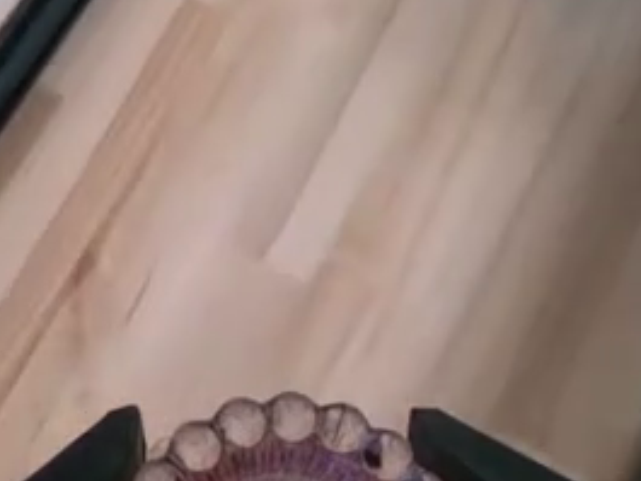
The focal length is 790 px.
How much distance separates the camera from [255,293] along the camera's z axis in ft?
1.104

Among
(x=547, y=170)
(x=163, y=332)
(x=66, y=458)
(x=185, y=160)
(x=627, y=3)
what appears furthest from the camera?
(x=627, y=3)

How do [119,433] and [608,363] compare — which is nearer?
[119,433]

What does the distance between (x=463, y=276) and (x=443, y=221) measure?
2.7cm

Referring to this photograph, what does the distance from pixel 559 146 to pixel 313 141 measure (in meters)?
0.116

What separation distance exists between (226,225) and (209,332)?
0.160ft

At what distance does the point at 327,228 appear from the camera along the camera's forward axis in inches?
13.89

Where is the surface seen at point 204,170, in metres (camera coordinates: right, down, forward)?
(-0.053, -0.031, 0.352)

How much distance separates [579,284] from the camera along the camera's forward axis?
365 millimetres

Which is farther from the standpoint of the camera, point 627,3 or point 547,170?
point 627,3

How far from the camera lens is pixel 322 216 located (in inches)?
13.95

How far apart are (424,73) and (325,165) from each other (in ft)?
0.227

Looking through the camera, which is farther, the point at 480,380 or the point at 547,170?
the point at 547,170

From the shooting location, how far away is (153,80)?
36.4 cm

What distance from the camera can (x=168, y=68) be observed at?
36.7 cm

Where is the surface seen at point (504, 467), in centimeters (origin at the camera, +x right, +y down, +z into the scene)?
(1.9, 2.5, 8.6)

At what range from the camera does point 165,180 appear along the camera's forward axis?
34.8 cm

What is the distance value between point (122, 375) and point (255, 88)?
14.7 cm

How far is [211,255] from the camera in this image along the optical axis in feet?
1.113

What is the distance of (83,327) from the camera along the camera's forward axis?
0.319 meters

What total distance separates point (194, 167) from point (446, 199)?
0.114 meters

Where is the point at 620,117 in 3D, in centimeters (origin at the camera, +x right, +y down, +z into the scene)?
(13.9, -5.7, 39.9)

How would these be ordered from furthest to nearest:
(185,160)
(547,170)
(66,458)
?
(547,170) > (185,160) > (66,458)
